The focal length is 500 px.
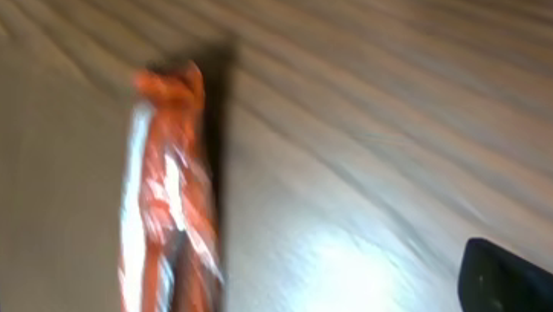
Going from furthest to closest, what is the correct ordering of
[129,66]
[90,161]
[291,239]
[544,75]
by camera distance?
[90,161] > [129,66] > [291,239] > [544,75]

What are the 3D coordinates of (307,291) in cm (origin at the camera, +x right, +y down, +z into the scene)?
(1.2, 5.5, 21.3)

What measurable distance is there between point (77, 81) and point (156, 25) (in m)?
0.063

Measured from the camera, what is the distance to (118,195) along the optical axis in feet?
0.833

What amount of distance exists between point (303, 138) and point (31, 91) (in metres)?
0.174

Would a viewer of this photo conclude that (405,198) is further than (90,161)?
No

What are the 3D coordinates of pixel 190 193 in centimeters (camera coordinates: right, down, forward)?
(-3.8, 1.6, 21.3)

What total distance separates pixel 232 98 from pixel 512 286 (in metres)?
0.148

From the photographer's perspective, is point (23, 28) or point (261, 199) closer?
point (261, 199)

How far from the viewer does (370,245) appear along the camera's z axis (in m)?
0.198

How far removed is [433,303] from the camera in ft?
0.625

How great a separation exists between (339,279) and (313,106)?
0.227ft

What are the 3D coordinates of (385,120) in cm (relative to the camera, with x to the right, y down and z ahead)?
(3.9, -1.4, 18.8)

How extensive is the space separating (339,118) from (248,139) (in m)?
0.042

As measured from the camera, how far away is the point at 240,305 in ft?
0.750

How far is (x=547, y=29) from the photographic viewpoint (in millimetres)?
162

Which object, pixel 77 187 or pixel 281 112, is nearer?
pixel 281 112

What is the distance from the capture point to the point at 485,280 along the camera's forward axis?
0.312 ft

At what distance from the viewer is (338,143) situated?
19.7 centimetres

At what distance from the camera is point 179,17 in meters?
0.221

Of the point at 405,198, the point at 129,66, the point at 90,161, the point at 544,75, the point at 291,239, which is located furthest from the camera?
the point at 90,161

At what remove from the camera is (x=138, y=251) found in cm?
22.5
